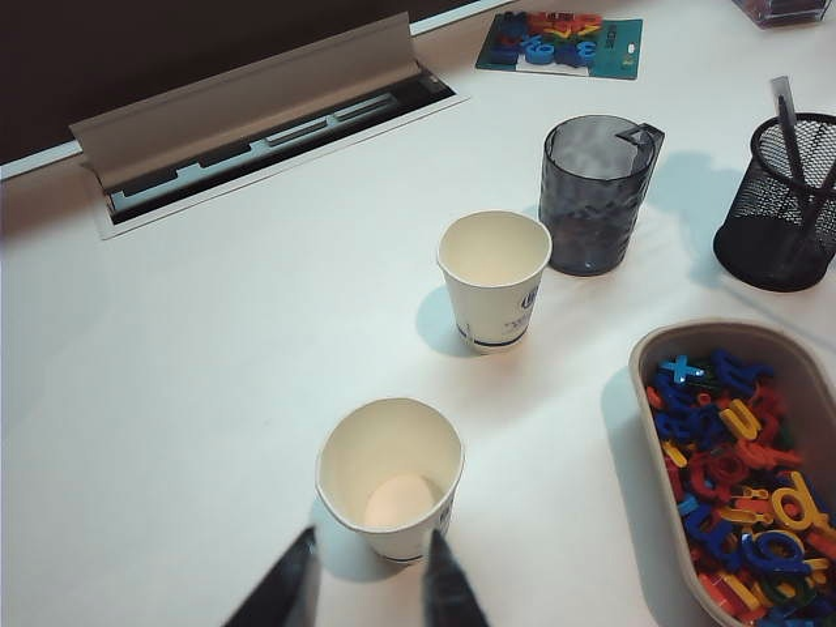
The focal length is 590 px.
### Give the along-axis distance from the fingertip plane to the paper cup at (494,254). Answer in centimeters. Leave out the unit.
32.7

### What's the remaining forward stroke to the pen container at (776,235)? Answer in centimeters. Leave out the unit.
33.8

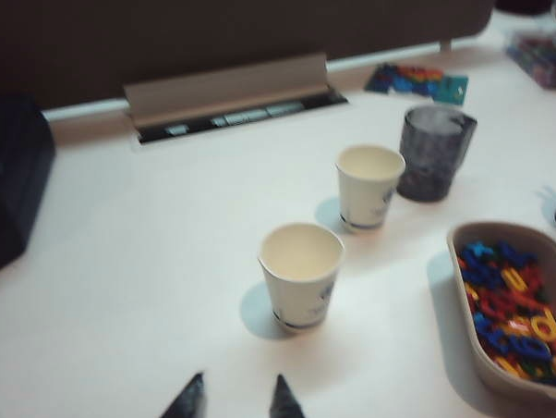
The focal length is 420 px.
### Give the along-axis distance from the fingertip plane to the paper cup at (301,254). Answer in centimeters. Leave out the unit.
27.5

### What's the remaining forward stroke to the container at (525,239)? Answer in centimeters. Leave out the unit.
31.1

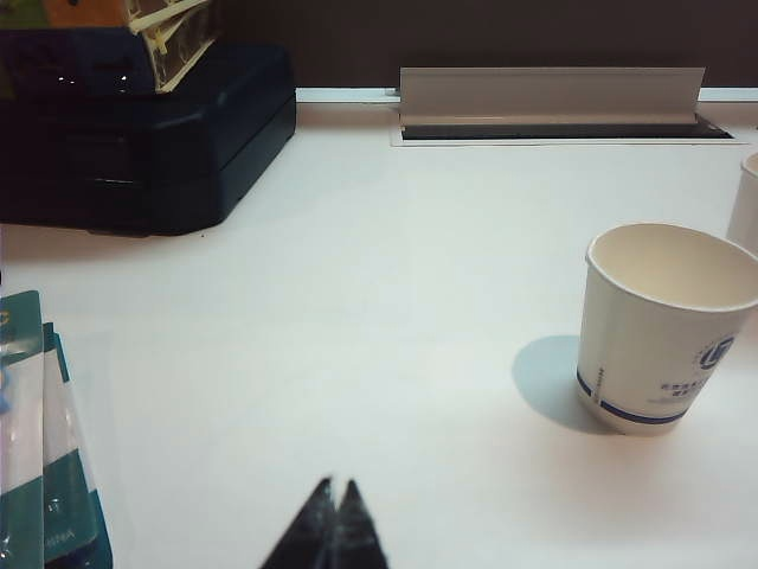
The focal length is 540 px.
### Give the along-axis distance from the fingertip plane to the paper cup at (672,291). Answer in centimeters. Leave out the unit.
17.7

